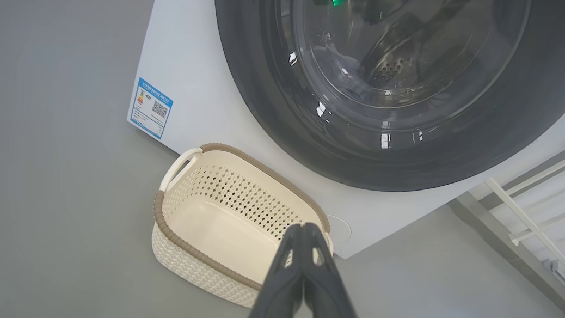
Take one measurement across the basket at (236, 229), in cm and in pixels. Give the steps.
Physical size ≈ 22.5 cm
Opposite edges: (200, 287), (274, 172)
Size in pixels = √((274 - 200)² + (287 - 172)²) = 137 px
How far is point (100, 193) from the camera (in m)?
0.413
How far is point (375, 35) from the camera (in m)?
0.353
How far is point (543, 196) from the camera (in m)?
1.363
